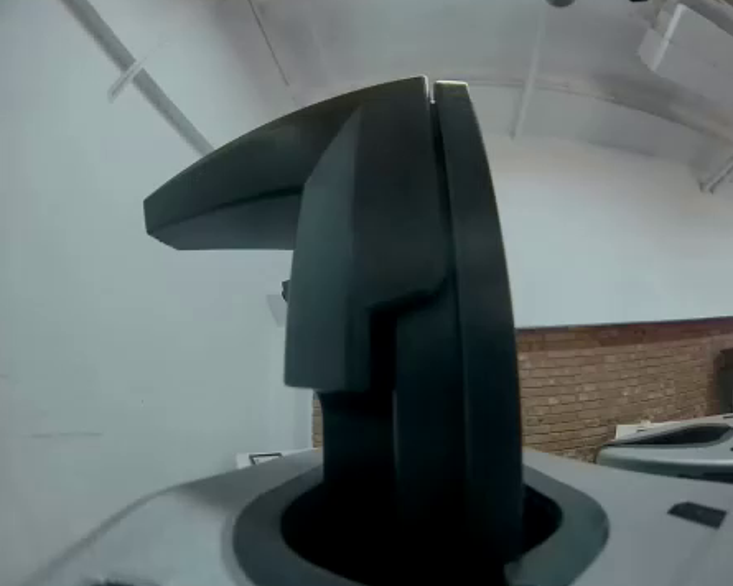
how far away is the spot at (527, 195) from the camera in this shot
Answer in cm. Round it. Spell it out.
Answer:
One hundred fifty-seven centimetres
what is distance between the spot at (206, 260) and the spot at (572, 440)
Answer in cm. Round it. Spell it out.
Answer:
Two hundred thirty centimetres
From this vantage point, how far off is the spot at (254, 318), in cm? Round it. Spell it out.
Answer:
One hundred forty-six centimetres
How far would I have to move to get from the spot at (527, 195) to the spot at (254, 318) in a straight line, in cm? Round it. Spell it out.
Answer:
Two hundred six centimetres
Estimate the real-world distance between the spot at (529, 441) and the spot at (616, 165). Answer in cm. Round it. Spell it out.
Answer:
Two hundred forty-eight centimetres
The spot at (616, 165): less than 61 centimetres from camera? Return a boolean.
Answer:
False
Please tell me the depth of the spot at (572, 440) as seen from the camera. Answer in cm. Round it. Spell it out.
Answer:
One hundred four centimetres
